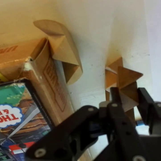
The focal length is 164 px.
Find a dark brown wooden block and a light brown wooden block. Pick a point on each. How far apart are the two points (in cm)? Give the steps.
Dark brown wooden block: pixel (129, 77), depth ≈ 17.3 cm
Light brown wooden block: pixel (62, 46), depth ≈ 15.9 cm
Difference across the image ≈ 7.3 cm
Depth difference = 17.3 − 15.9 = 1.4 cm
Straight-line distance = √(difference across the image² + depth difference²) = √(7.3² + 1.4²) = 7.4 cm
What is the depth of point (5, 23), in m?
0.166
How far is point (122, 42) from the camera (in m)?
0.184
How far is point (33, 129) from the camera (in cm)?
16.6
